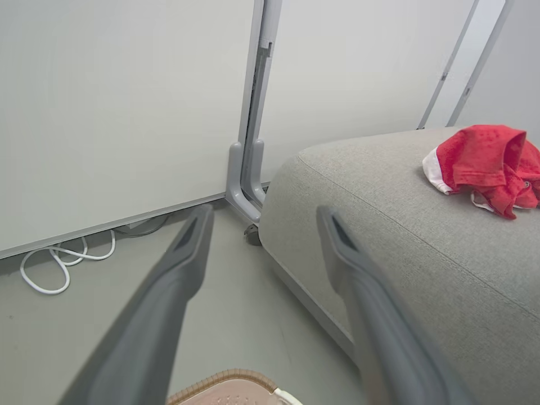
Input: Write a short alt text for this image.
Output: A robot gripper's view of a grey seat with a red and white cloth on it, in front of white panels.
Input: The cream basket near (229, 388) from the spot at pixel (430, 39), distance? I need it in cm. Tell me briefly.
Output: Close to 136.7 centimetres.
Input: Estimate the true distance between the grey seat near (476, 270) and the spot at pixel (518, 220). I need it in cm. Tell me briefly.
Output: Best guess: 14.1 centimetres.
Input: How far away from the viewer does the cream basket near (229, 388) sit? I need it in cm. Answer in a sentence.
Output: That's 36.7 centimetres.
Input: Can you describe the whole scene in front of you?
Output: My two grey gripper fingers point towards white panels on grey frames that stand along the back. On the right is a grey upholstered seat with a crumpled red and white cloth lying on top. A white cord lies on the grey floor to the left, and the rim of a pinkish-beige container shows at the bottom edge.
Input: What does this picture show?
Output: Two grey gripper fingers reach out over a grey floor, beside a grey upholstered seat with a crumpled red and white cloth on it.
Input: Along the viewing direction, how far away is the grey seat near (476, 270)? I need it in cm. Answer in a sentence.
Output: I'd estimate 32.2 centimetres.
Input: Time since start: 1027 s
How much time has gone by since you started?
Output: 1027 seconds
